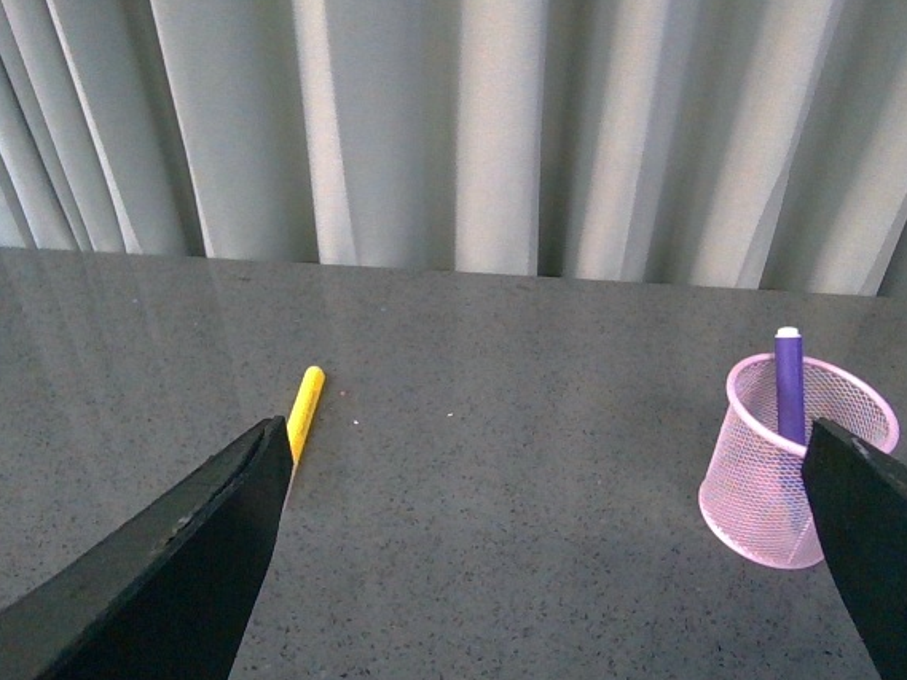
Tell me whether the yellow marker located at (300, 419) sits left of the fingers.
yes
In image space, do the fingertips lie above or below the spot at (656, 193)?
In the camera image, the fingertips are below the spot at (656, 193).
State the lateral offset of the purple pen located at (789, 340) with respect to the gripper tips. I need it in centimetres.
Just about 17.0cm to the right.
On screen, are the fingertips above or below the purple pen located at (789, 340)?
In the image, the fingertips are below the purple pen located at (789, 340).
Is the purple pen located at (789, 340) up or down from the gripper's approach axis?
For pointing at the purple pen located at (789, 340), the required vertical shift in the gripper's frame is down.
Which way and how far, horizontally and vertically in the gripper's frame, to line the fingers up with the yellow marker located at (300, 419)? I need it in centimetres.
The gripper should go 13.6cm to the left and 22.0cm down.
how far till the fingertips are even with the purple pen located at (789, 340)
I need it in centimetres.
About 23.2cm, forward only.
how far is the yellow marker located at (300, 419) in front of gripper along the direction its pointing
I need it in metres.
0.271m more.
